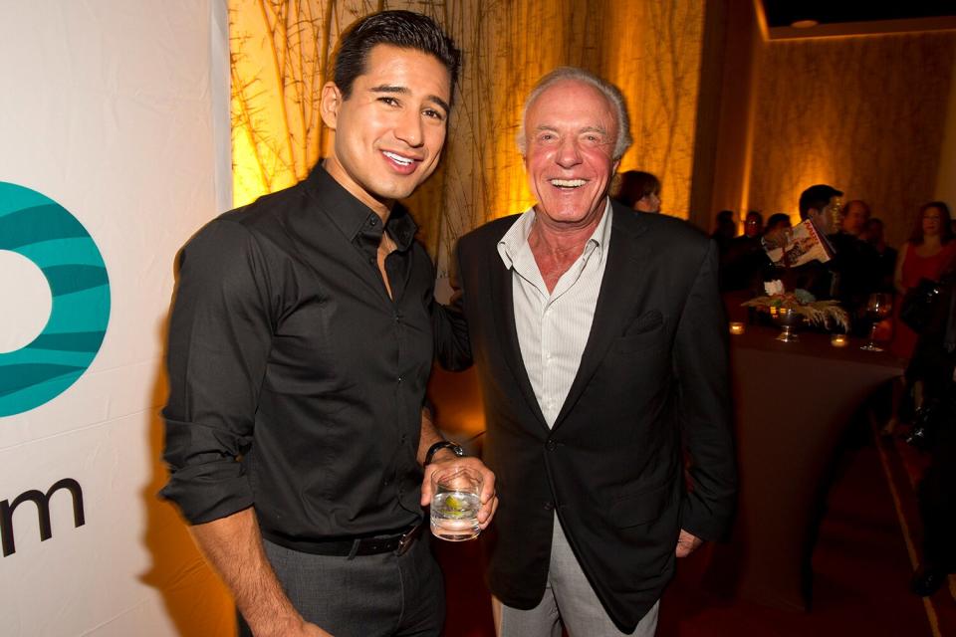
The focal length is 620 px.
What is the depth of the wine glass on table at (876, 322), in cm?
299.4
